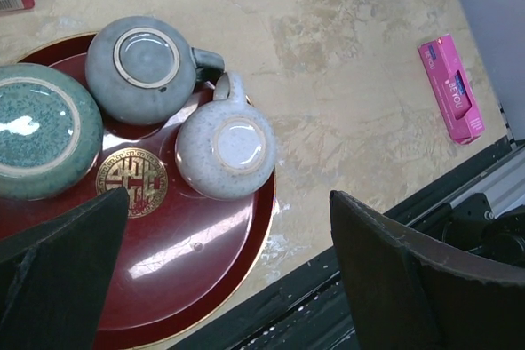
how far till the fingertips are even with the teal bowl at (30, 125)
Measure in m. ~0.092 m
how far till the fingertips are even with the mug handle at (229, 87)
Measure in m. ~0.181 m
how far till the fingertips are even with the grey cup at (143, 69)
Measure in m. ~0.152 m
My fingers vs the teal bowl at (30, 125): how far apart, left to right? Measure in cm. 14.6 cm left
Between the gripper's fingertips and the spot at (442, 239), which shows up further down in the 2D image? the spot at (442, 239)
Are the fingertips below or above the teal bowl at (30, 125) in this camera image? below
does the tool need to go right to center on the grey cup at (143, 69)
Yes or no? no
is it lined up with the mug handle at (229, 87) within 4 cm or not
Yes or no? no
